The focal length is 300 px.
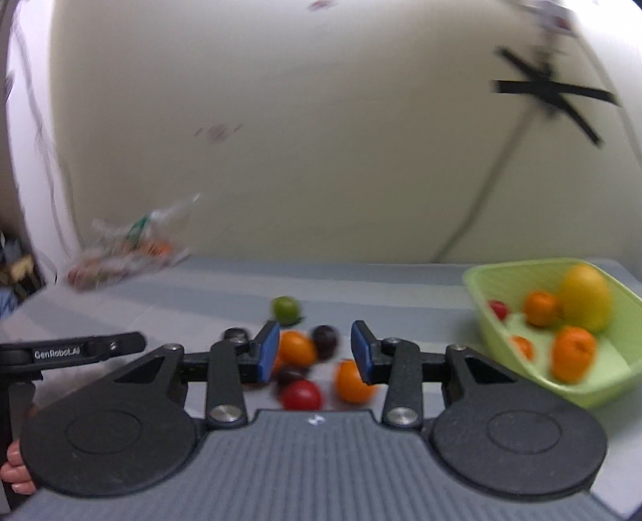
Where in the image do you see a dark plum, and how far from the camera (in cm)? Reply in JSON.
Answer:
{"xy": [327, 341], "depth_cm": 23.9}

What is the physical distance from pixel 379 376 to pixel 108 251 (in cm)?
59.2

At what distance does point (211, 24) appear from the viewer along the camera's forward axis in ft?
1.14

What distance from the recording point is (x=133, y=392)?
0.191ft

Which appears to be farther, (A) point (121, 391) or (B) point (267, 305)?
(B) point (267, 305)

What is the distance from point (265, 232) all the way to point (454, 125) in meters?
0.32

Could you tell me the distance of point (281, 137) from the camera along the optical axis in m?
0.40

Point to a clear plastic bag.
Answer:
(120, 249)

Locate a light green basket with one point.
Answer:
[477, 289]

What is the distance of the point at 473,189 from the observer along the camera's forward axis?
354 millimetres

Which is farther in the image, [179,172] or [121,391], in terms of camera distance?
[179,172]

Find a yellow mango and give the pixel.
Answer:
[586,296]

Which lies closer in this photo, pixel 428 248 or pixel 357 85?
pixel 357 85

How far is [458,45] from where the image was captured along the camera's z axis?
0.28 m

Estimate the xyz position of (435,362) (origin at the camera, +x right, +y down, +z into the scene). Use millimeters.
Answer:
(39, 32, 88)

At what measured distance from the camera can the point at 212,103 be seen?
406mm

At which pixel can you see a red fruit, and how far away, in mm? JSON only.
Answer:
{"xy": [301, 394], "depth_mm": 179}

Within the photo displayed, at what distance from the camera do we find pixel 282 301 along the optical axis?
0.29m

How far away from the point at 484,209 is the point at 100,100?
754 millimetres

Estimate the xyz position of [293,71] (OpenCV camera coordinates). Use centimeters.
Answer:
(-3.0, -26.4, 35.6)

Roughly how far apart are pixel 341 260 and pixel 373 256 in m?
0.05

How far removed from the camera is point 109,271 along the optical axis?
17.62 inches
